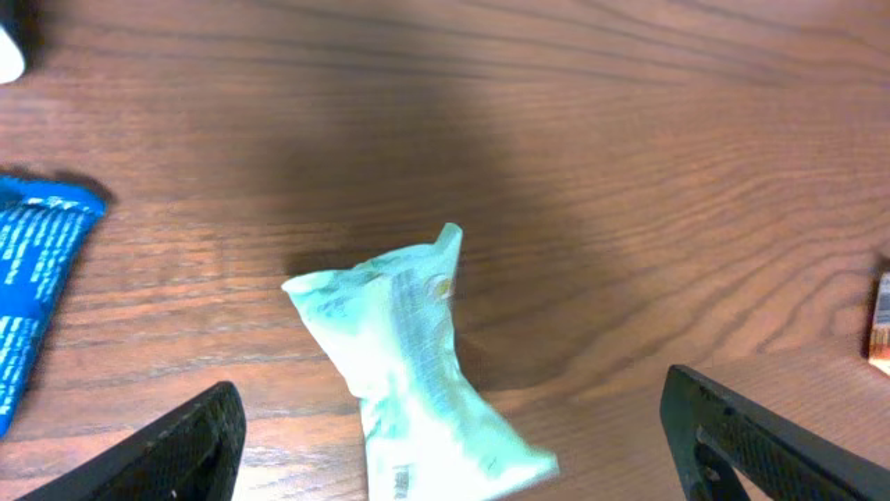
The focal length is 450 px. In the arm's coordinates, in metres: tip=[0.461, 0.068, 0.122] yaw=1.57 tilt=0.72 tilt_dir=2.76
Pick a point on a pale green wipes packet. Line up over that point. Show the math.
Pale green wipes packet: pixel (447, 451)
Where the gripper would land: (363, 382)
Offset right in the image ≈ 0.037 m
Offset up in the image ≈ -0.029 m
Image right, in the arm's axes = (cos(yaw), sin(yaw)) = (cos(1.57), sin(1.57)) = (0.001, 1.000)
Image up, in the arm's axes = (-sin(yaw), cos(yaw)) = (-1.000, 0.001)
Move = offset right × image right + offset up × image up = 0.037 × (0.001, 1.000) + (-0.029) × (-1.000, 0.001) = (0.029, 0.037) m
Target = tip + move = (0.461, 0.068) + (0.029, 0.037) = (0.490, 0.105) m
Length of the move = √(0.029² + 0.037²) = 0.047 m
Lined up to begin with (within 0.02 m)? 0.047 ≥ 0.02, so no
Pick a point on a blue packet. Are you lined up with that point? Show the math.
Blue packet: pixel (50, 210)
Where the gripper would land: (363, 382)
Offset right in the image ≈ -0.127 m
Offset up in the image ≈ 0.066 m
Image right, in the arm's axes = (cos(yaw), sin(yaw)) = (cos(1.57), sin(1.57)) = (0.001, 1.000)
Image up, in the arm's axes = (-sin(yaw), cos(yaw)) = (-1.000, 0.001)
Move = offset right × image right + offset up × image up = -0.127 × (0.001, 1.000) + 0.066 × (-1.000, 0.001) = (-0.066, -0.127) m
Target = tip + move = (0.461, 0.068) + (-0.066, -0.127) = (0.395, -0.059) m
Length of the move = √((-0.066)² + (-0.127)²) = 0.143 m
Lined up (within 0.02 m)? 0.143 ≥ 0.02, so no
